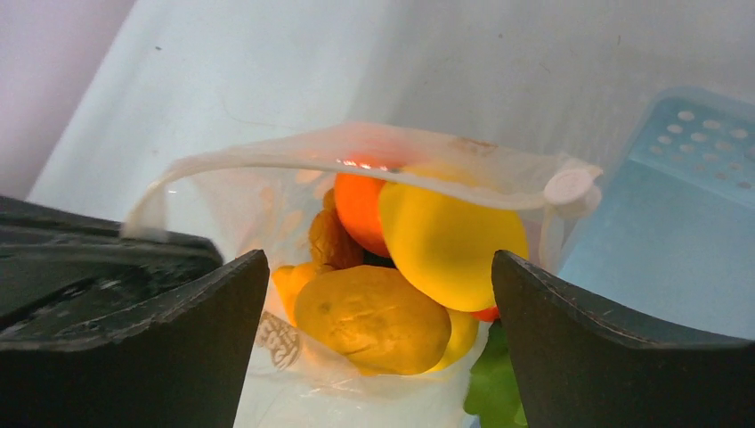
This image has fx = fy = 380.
- Along the approach direction, how far must the gripper still advance to reach the orange ball at pixel x=357, y=187? [cm] Return JSON.
- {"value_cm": 7.6}
- Is the green leaf at pixel x=494, y=403 right of the gripper or left of it? Return JSON.
- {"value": "right"}
- Gripper needs to go left or right to reach the orange ball at pixel x=357, y=187? Return JSON.
- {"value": "left"}
- Give the depth of the green leaf at pixel x=494, y=403 relative to the camera. [cm] Return JSON.
- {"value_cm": 19.6}
